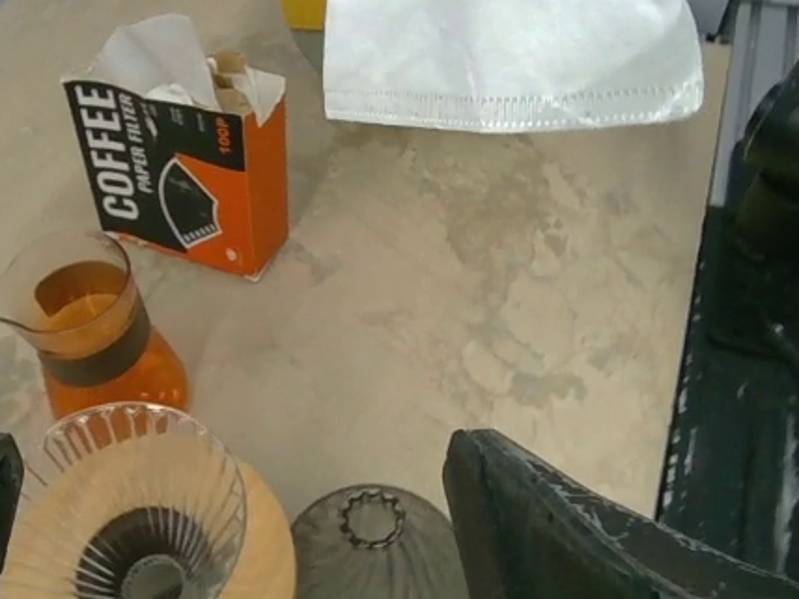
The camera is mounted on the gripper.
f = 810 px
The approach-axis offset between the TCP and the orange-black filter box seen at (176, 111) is 351mm.
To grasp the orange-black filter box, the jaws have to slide left.
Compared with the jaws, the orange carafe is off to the left.
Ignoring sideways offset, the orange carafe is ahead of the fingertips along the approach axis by 251mm.
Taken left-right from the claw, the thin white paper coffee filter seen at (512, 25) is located 59mm to the right.
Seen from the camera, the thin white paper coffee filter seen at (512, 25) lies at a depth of 185mm.
